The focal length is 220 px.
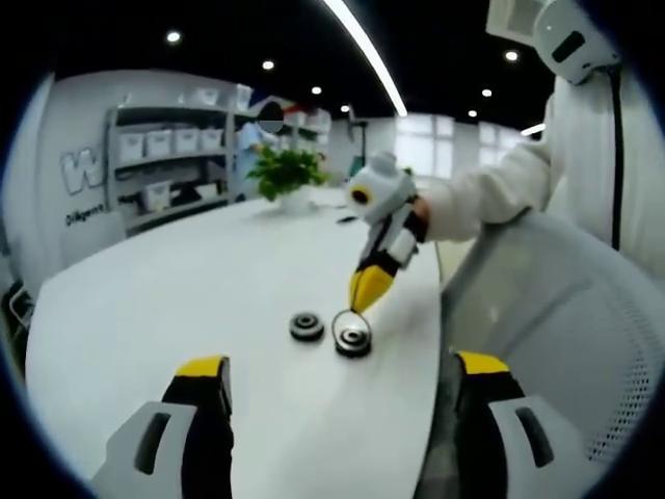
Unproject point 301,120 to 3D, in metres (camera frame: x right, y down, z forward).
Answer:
(-0.608, -2.306, 3.214)

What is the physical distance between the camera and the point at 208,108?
5.552ft

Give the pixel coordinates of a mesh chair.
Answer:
(551,344)

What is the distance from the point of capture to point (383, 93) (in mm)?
3736

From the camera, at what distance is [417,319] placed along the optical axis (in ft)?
0.95

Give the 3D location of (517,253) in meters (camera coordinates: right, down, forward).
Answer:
(0.236, -0.004, 0.219)

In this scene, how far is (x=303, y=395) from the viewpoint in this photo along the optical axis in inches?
7.11

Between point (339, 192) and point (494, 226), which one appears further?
point (339, 192)

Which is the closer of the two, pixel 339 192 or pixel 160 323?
pixel 160 323

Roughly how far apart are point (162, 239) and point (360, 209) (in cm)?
77.3

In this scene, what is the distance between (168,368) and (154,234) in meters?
0.82

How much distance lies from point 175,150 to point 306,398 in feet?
7.76

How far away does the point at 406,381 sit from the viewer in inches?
7.68

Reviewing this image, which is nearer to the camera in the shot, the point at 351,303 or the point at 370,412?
the point at 370,412

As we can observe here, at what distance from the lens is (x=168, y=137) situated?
142.9 cm

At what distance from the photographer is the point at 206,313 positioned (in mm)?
288

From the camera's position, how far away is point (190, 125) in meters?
1.91

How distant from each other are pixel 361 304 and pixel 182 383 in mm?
172
